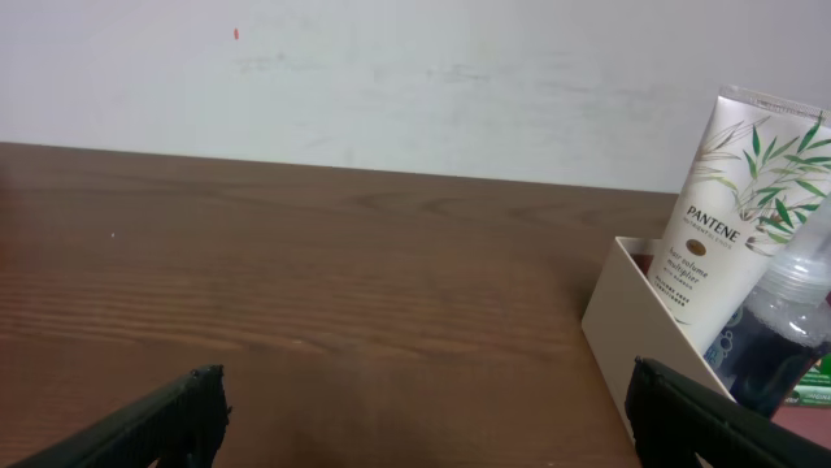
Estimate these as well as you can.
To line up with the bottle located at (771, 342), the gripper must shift right.
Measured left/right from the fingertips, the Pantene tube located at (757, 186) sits 18 cm to the right.
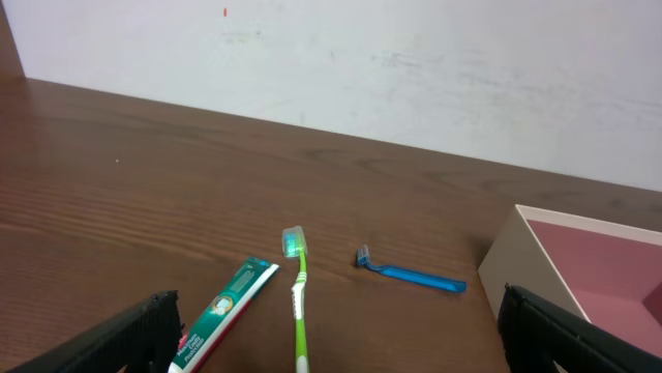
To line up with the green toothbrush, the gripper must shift left.
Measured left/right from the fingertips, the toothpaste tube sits 9 cm to the left.
